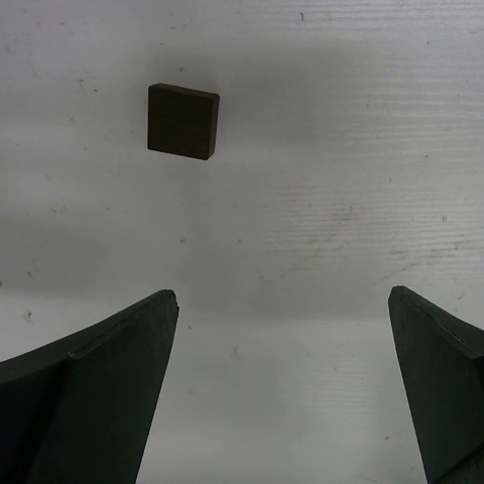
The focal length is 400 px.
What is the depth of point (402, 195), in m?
0.208
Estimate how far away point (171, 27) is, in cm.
17.7
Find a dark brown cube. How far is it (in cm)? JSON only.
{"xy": [184, 115], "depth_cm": 18.2}
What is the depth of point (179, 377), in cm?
28.0
